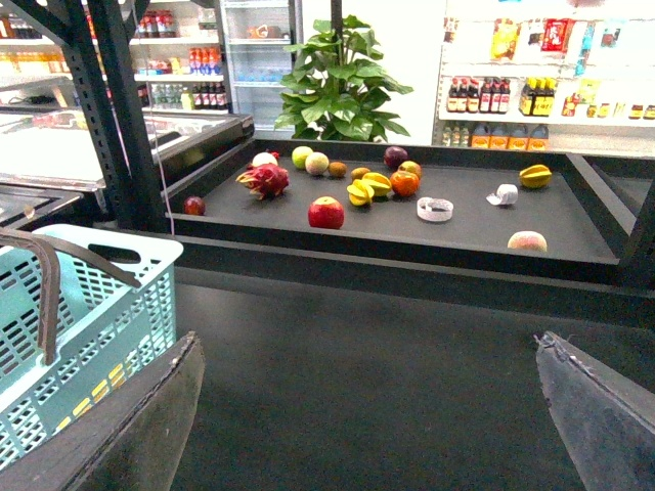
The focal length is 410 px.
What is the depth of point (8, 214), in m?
0.898
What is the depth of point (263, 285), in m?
0.855
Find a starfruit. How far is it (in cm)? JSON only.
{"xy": [535, 176], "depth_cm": 128.8}
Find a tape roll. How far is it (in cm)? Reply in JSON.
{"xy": [433, 210], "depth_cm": 115.2}
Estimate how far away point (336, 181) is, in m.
1.396
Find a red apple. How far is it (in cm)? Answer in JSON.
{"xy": [325, 214], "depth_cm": 106.0}
